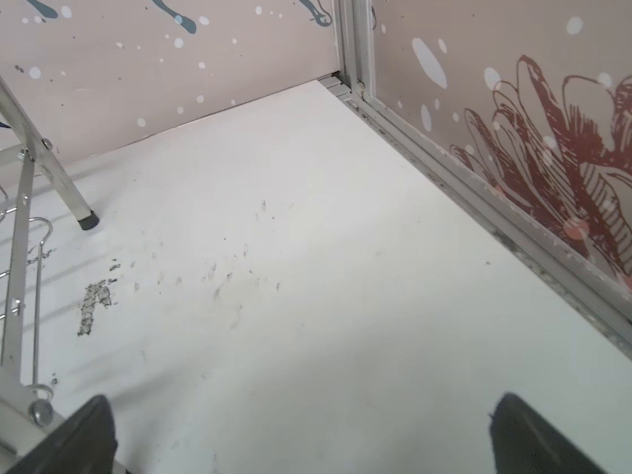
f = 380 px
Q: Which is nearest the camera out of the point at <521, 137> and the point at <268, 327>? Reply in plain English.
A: Between the point at <521, 137> and the point at <268, 327>, the one more in the foreground is the point at <268, 327>.
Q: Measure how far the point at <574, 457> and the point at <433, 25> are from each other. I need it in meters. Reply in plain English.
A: The point at <574, 457> and the point at <433, 25> sit about 0.375 m from each other.
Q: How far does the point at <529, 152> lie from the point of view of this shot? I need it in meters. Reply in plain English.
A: Measured from the camera, the point at <529, 152> is 0.318 m away.
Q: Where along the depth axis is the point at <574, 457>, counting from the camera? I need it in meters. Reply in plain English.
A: The estimated depth of the point at <574, 457> from the camera is 0.075 m.
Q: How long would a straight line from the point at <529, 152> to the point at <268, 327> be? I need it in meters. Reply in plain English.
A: The point at <268, 327> lies at a distance from the point at <529, 152> of about 0.250 m.
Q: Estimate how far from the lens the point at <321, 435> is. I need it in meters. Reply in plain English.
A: As far as I can tell, the point at <321, 435> is 0.210 m from the camera.
